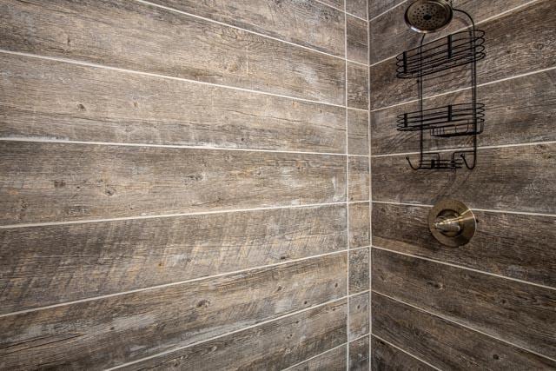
How far into the scene is the wire shower caddy seen at (445, 114), counting from the camera? Roughly is fine.
~1.3 m
I need to know: is the spot at (539, 113) nearer the camera than the round escutcheon plate is?
yes
Tell me how far into the scene the metal wire shelf seen at (441, 55) sits, measured from the camera. Roughly is fine.
~1.3 m
Determine whether the spot at (8, 56) is positioned at a distance of less than 0.7 m from the camera.
no
Checking: how far is the spot at (501, 10) from my camera right now? Roughly is fine.
~1.2 m
The spot at (229, 138) is how far from the round escutcheon plate seen at (452, 222)? Roughly is fine.
~0.8 m
Between the wire shower caddy seen at (445, 114) and the spot at (8, 56), what's the distance? Roughly is fine.
~1.3 m
